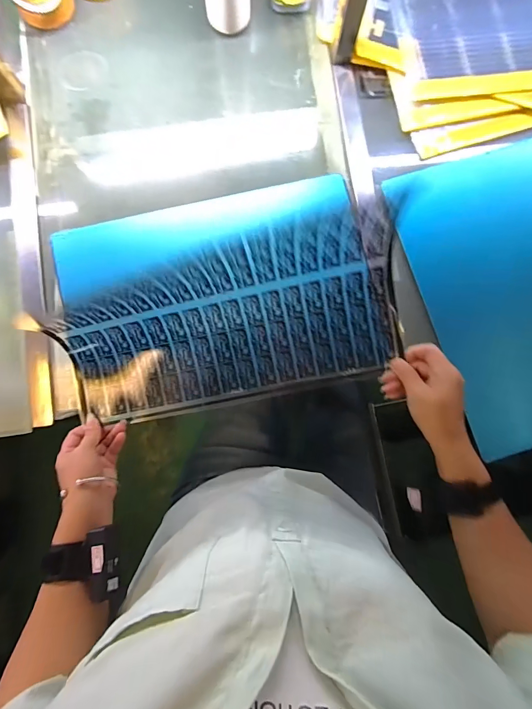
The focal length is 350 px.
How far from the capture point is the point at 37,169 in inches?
20.79

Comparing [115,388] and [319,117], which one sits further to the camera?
[319,117]

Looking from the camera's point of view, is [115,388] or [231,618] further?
[115,388]

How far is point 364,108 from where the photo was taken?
0.553 metres

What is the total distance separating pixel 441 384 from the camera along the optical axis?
42.5 centimetres

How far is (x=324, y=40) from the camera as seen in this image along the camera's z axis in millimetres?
560

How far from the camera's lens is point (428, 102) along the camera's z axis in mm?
542

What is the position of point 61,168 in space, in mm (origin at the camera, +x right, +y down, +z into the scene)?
(-312, -284, 534)

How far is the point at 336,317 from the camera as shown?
0.468m

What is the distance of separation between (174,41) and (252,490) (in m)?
0.677

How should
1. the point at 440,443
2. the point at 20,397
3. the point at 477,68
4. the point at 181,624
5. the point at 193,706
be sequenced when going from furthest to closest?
the point at 477,68 → the point at 20,397 → the point at 440,443 → the point at 181,624 → the point at 193,706

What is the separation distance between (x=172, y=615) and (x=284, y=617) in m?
0.075

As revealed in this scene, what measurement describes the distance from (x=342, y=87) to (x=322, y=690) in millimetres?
719

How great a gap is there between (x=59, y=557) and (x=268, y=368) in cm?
31.6

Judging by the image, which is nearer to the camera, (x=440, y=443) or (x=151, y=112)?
(x=440, y=443)

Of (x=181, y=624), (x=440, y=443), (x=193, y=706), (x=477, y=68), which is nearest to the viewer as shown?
(x=193, y=706)

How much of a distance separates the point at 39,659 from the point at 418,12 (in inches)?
38.72

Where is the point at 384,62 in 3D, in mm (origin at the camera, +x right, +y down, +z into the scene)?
(184, -454, 545)

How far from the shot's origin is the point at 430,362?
1.447 feet

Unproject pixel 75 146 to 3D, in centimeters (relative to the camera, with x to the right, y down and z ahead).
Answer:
(-28.8, -31.5, 53.1)

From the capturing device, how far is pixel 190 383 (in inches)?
19.22

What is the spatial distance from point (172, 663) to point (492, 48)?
0.853 meters

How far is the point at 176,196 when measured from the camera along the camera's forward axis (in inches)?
21.42
